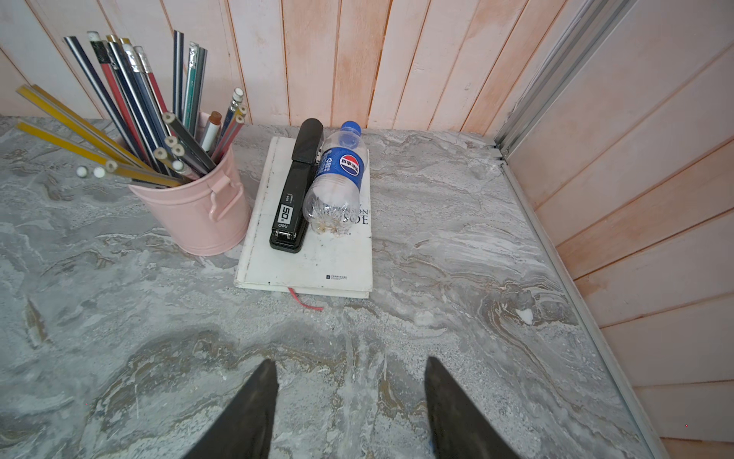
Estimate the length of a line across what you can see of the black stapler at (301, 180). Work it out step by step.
Actual span ≈ 15.8 cm
Edges: (283, 250), (318, 120)
Span in the image = sqrt((318 - 283)^2 + (250 - 120)^2) = 135 px
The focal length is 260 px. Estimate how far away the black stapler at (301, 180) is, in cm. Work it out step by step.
Distance from the camera = focal length * actual span / span in the image = 260 * 15.8 / 135 = 30.4 cm
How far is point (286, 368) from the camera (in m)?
0.256
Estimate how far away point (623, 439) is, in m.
0.264
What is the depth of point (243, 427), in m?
0.067
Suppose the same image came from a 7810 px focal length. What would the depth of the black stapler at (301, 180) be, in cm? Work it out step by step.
Distance from the camera = focal length * actual span / span in the image = 7810 * 15.8 / 135 = 914.1 cm
